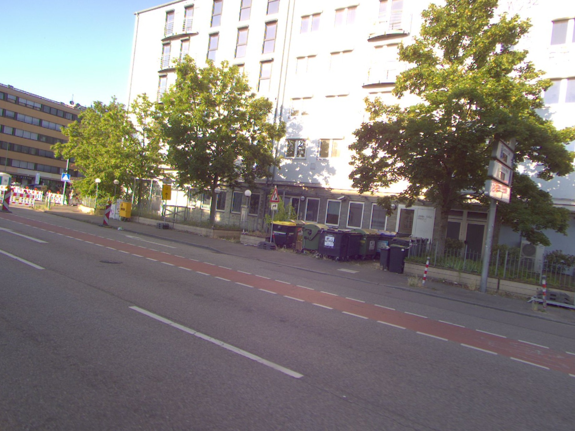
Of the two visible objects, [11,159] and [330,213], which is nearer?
[330,213]

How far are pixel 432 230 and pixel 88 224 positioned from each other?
771 inches

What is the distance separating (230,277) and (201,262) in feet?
8.85

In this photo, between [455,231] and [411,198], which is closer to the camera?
[411,198]

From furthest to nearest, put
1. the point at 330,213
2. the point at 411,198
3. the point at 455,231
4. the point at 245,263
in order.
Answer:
the point at 330,213 > the point at 455,231 > the point at 411,198 > the point at 245,263

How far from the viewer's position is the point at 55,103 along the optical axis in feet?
245

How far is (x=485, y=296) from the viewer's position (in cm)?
1089

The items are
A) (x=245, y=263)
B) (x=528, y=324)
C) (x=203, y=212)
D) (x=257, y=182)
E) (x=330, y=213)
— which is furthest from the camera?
(x=203, y=212)

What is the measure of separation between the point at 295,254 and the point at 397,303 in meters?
8.41

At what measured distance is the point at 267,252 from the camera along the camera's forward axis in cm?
1656

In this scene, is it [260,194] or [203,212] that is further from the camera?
[203,212]

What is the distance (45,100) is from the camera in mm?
73362

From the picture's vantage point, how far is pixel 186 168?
20103 millimetres

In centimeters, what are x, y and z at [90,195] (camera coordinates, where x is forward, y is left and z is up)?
(3074, 1661, 158)

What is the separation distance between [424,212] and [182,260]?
548 inches

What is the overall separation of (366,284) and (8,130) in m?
80.7

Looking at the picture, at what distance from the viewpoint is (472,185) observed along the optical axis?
11.6 metres

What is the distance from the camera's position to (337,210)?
891 inches

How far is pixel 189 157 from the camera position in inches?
778

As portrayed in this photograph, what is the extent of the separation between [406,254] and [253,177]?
43.5ft

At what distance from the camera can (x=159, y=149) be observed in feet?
86.7

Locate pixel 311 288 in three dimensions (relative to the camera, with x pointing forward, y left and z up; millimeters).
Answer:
(8881, -596, -1780)

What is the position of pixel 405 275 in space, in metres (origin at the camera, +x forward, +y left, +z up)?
(13.42, -4.57, -2.22)
